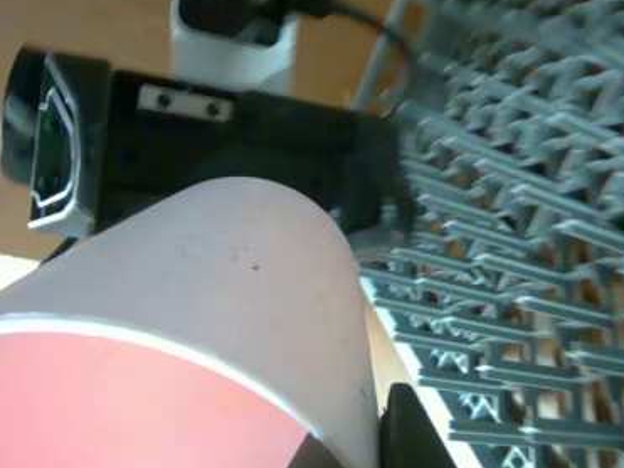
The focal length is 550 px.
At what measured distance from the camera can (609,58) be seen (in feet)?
1.28

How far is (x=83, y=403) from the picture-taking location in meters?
0.12

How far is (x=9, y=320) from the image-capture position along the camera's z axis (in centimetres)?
6.7

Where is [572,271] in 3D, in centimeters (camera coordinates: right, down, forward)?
(19.5, 2.8, 38.9)

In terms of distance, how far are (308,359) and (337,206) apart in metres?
0.16

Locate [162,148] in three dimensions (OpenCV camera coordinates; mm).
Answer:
(-60, -35, 230)

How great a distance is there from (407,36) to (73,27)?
1.400 feet

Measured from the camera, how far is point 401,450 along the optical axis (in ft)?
0.23

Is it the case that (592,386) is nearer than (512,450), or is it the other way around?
(592,386)

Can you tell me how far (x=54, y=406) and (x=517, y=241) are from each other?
39.5 centimetres

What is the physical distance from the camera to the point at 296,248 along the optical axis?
10.5 cm

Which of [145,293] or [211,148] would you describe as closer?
[145,293]

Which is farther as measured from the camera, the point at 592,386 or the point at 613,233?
the point at 592,386

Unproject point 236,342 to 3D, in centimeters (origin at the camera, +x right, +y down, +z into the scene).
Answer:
(-0.9, 1.3, 6.9)

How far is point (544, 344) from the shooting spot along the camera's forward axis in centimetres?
41.3

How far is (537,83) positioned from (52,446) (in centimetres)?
46.5

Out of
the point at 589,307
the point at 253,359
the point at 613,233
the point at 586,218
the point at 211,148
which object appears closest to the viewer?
the point at 253,359

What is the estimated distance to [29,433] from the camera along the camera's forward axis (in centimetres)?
10.8

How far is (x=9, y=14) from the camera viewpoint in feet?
2.28

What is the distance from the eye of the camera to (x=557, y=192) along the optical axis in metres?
0.42

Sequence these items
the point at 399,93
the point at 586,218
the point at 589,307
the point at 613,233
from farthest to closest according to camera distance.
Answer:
the point at 399,93, the point at 586,218, the point at 589,307, the point at 613,233

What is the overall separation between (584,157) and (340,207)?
26.3 centimetres

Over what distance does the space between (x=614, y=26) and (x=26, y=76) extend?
0.40 metres
